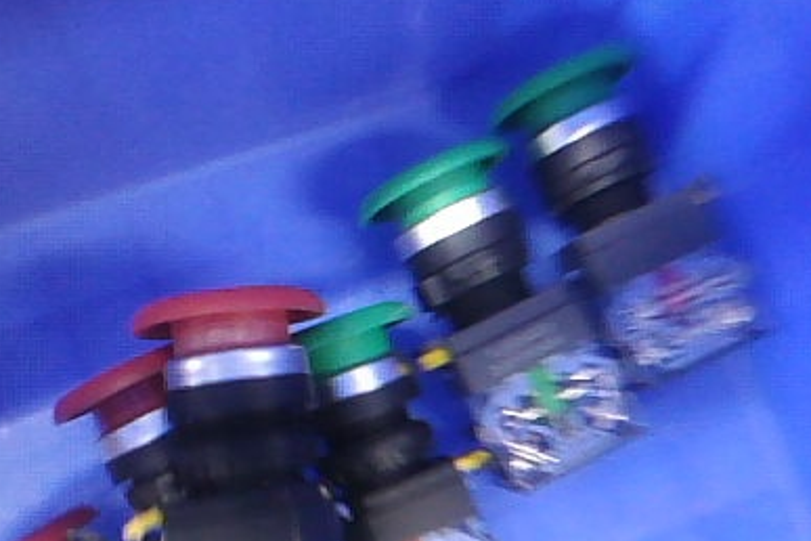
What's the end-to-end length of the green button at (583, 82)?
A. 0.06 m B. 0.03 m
B

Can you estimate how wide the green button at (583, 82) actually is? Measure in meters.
0.01 m.

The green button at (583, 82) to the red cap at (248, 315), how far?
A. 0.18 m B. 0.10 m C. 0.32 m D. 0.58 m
B

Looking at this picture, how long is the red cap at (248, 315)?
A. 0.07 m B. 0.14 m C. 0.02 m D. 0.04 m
D

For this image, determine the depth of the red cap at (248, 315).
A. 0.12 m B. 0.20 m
B

